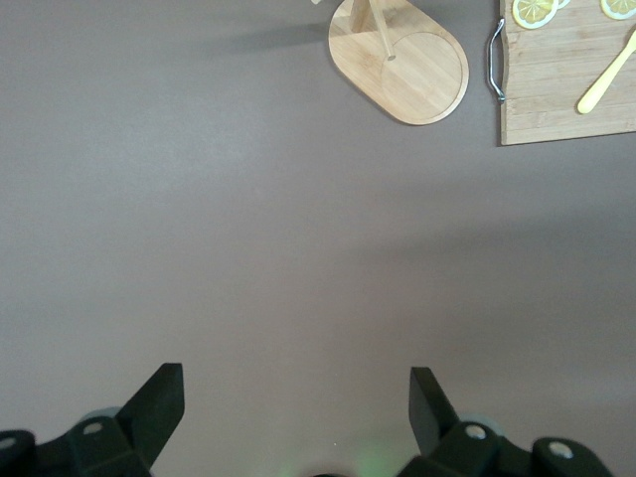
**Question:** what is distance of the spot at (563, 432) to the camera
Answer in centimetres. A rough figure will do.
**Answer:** Close to 69 centimetres.

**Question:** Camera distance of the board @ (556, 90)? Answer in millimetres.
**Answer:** 555 millimetres from the camera.

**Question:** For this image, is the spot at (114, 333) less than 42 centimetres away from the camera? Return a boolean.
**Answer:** False

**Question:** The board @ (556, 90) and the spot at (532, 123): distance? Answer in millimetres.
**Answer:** 55 millimetres or so.

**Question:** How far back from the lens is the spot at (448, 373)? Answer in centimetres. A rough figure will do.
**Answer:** Its depth is about 66 centimetres.

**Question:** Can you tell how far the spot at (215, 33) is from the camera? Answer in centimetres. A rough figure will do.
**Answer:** Close to 55 centimetres.

